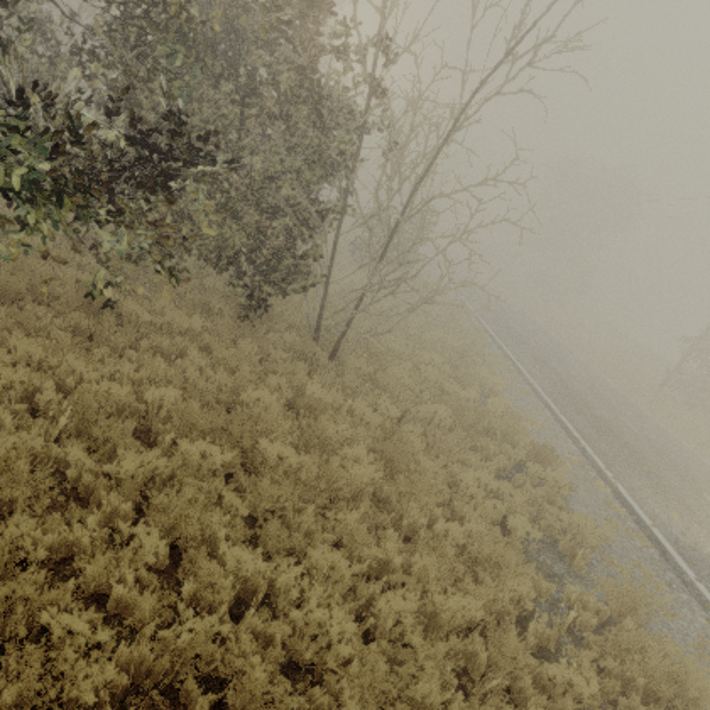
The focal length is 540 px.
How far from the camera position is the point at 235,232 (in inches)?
396

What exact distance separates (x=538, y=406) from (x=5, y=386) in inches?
564

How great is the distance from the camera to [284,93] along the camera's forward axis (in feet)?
33.2

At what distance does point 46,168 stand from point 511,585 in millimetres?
7477

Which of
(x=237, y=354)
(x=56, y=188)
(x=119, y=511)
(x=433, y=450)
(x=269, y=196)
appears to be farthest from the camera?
(x=269, y=196)

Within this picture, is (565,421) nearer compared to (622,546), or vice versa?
(622,546)

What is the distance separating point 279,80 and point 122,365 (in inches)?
217

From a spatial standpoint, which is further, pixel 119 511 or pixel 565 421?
pixel 565 421

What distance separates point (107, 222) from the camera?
6.04m

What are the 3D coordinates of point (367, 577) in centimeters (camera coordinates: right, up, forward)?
(14, -258, 616)

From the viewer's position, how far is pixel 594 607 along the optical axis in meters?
7.13

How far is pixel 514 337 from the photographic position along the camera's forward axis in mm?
25838

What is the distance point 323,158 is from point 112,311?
14.7ft

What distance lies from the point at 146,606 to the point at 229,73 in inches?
352

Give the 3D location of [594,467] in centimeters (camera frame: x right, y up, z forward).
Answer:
(577, -275, 1328)

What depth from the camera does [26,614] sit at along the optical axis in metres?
3.45

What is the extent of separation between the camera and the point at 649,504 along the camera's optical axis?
12.2 meters

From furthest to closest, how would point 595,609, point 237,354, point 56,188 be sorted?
point 237,354 → point 595,609 → point 56,188

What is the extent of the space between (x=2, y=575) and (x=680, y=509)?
13544mm

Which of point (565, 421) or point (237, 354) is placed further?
point (565, 421)

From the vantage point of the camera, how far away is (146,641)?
12.7ft

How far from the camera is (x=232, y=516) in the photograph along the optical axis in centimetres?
571

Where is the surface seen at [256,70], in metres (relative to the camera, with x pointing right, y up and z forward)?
(-1.85, 5.24, 10.15)
